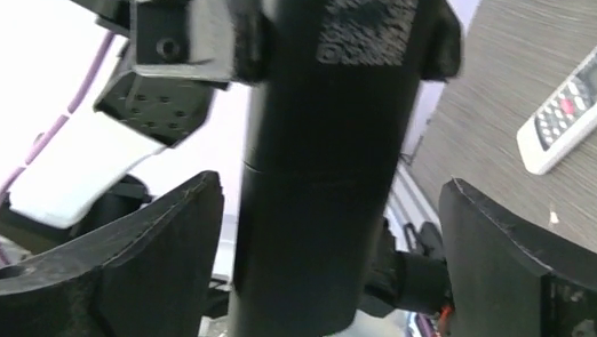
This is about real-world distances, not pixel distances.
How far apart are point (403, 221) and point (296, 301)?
606 millimetres

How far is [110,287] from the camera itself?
0.261ft

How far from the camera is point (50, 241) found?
17.33 inches

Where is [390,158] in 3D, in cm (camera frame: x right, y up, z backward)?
(2.2, 0.3, -11.5)

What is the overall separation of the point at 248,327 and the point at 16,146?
2.551 feet

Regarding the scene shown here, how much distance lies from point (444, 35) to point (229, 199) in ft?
2.439

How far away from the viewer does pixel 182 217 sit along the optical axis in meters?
0.112

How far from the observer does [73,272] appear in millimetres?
78

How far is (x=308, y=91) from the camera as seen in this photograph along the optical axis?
0.101 metres

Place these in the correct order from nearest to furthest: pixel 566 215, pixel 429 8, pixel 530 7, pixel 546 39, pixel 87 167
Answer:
pixel 429 8 → pixel 87 167 → pixel 566 215 → pixel 546 39 → pixel 530 7

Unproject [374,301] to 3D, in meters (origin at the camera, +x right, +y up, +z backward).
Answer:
(0.080, -0.136, -0.516)

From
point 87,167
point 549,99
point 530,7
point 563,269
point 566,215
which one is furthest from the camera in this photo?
point 530,7

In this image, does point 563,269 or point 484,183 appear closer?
point 563,269

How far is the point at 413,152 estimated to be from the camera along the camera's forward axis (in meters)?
0.758

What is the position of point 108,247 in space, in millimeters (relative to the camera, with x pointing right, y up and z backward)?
(-34, -14, -92)

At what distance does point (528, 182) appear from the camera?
462mm

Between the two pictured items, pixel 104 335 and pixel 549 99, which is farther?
pixel 549 99

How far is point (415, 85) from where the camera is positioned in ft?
0.348

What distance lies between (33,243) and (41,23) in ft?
1.344

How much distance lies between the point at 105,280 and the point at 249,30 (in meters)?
0.050

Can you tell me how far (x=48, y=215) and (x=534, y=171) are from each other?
1.395 feet

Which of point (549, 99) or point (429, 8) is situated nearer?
point (429, 8)

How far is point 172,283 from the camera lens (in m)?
0.107
